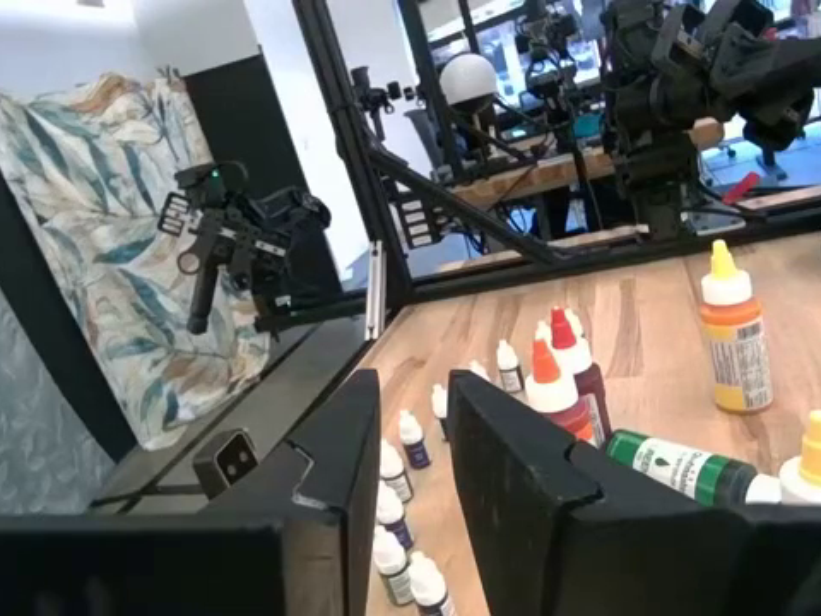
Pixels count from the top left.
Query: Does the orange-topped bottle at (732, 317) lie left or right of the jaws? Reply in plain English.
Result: The side of the gripper that the orange-topped bottle at (732, 317) is on is the right.
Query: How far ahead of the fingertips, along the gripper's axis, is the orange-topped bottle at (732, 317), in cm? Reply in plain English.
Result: Looking down the gripper's axis, the fingertips are behind the orange-topped bottle at (732, 317) by 24 centimeters.
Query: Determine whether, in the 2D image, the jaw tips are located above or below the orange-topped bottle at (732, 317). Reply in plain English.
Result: The jaw tips appear below the orange-topped bottle at (732, 317) in the 2D image.
